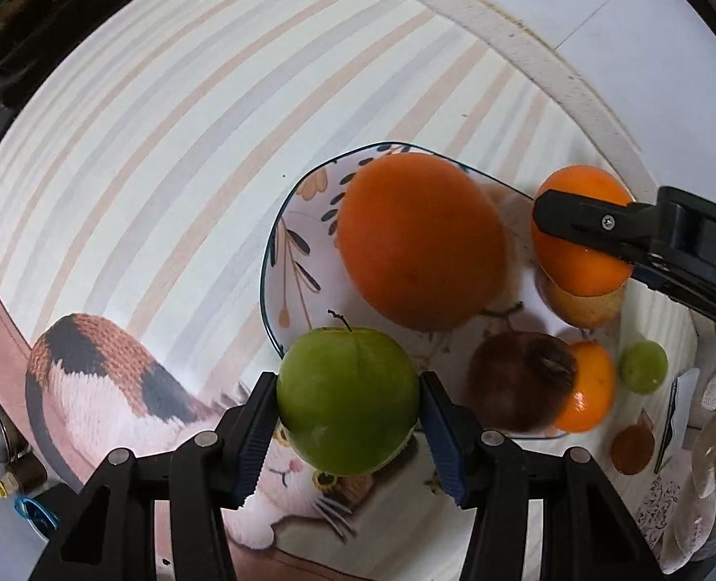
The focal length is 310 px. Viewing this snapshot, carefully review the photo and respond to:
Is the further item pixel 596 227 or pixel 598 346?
pixel 598 346

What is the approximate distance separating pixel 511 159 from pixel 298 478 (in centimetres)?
28.1

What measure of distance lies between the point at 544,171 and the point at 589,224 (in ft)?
0.589

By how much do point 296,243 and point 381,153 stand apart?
2.78 inches

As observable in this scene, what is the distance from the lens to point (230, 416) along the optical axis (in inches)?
3.18

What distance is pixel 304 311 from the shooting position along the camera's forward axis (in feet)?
0.529

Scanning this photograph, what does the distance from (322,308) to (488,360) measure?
9.4cm

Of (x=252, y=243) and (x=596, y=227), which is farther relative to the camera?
(x=252, y=243)

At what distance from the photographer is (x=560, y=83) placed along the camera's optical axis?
21.6 cm

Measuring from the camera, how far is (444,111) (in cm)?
20.8

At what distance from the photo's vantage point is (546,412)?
0.130 metres

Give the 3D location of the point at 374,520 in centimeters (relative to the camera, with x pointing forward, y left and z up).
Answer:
(17.3, -1.3, -16.0)

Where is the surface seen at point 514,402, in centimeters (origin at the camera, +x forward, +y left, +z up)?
(13.1, -7.7, -5.4)

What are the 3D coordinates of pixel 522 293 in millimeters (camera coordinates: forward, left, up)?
(198, -116, -2)

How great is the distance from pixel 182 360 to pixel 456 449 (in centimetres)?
15.8

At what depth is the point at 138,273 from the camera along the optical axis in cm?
15.8

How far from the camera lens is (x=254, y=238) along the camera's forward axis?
17.4 cm

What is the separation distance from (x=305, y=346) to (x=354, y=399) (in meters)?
0.025

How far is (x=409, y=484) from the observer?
7.09 inches

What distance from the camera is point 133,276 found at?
157 millimetres

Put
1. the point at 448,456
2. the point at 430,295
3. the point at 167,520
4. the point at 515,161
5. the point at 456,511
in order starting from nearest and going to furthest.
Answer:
the point at 448,456, the point at 430,295, the point at 167,520, the point at 456,511, the point at 515,161

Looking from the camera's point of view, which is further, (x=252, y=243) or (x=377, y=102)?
(x=377, y=102)

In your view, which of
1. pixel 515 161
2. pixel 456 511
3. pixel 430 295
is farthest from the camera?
pixel 515 161
